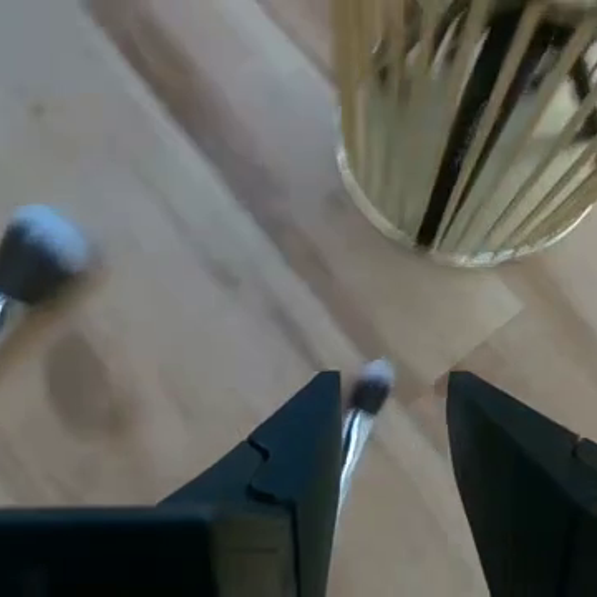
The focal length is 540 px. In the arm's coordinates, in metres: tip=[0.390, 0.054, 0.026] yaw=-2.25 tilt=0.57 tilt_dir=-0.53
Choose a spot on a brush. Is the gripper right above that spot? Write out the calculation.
Brush: pixel (40, 259)
Where the gripper would land: (402, 398)
Offset right in the picture: about -0.098 m
Offset up in the picture: about 0.037 m
Picture right, in the arm's axes = (cos(yaw), sin(yaw)) = (cos(-2.25), sin(-2.25)) = (-0.628, -0.778)
Picture up, in the arm's axes = (-sin(yaw), cos(yaw)) = (0.778, -0.628)
Move = offset right * picture right + offset up * picture up = -0.098 * (-0.628, -0.778) + 0.037 * (0.778, -0.628) = (0.090, 0.053) m
Goal = tip + move = (0.390, 0.054) + (0.090, 0.053) = (0.480, 0.107) m
Length of the move = sqrt(0.090^2 + 0.053^2) = 0.104 m
Lined up (within 0.02 m)? 0.104 >= 0.02, so no
